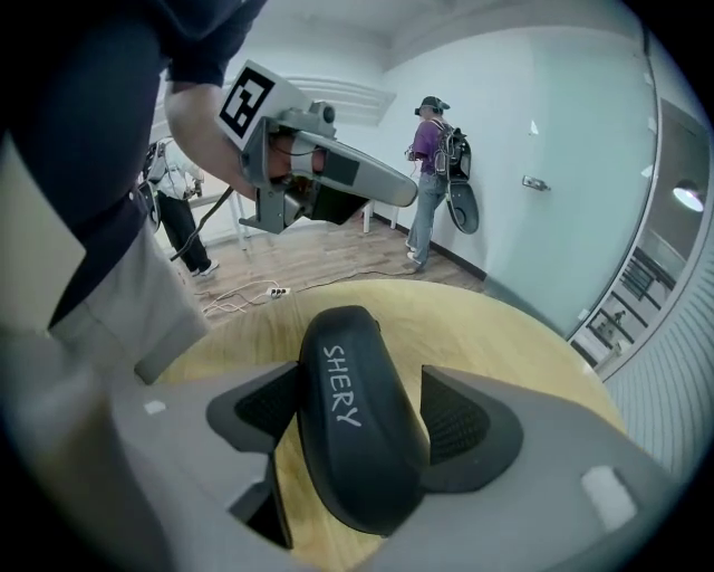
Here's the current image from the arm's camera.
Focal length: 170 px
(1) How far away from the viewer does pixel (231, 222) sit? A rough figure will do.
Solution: Approximately 2.2 m.
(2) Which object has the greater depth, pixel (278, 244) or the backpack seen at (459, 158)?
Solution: Pixel (278, 244) is further away.
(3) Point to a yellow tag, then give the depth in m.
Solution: I can't find the yellow tag in this picture.
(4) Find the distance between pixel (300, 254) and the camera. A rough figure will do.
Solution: About 1.9 m.
